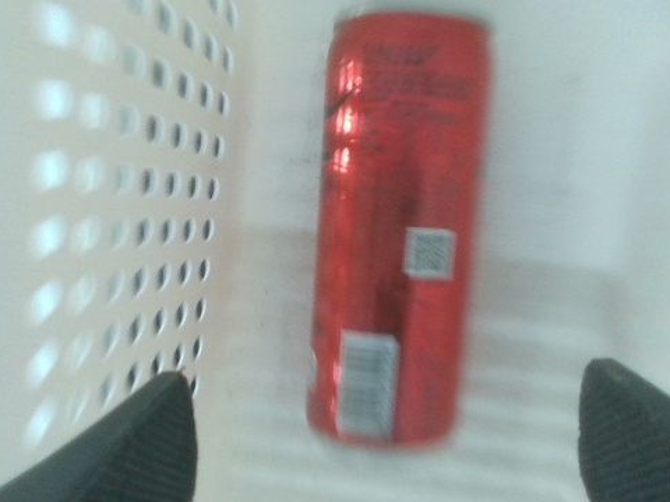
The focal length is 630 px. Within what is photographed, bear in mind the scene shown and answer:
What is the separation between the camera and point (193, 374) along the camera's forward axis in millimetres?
240

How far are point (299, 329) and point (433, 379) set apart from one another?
72 mm

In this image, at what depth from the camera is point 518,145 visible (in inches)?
9.20

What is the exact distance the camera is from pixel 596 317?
0.779ft

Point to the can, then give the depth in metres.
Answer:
(399, 209), 0.197 metres

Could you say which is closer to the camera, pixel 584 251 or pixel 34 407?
pixel 34 407

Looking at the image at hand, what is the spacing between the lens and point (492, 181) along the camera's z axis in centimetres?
23.7

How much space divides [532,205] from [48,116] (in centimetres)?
16.5

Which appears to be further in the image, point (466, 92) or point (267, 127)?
point (267, 127)

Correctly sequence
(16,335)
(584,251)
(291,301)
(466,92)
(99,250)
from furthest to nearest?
(291,301) → (584,251) → (466,92) → (99,250) → (16,335)

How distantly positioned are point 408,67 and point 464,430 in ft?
0.461

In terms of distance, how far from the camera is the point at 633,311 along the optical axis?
9.43 inches

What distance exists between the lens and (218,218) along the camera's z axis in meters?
0.244

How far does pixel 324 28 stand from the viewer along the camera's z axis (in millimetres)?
247

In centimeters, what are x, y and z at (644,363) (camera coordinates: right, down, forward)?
(12.0, 4.4, 23.9)

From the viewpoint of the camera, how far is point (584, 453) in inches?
4.49

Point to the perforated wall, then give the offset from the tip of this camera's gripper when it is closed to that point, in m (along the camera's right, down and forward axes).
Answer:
(115, 209), offset (-0.072, -0.041, 0.062)

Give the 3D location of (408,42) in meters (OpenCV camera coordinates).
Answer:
(0.023, -0.065, 0.196)
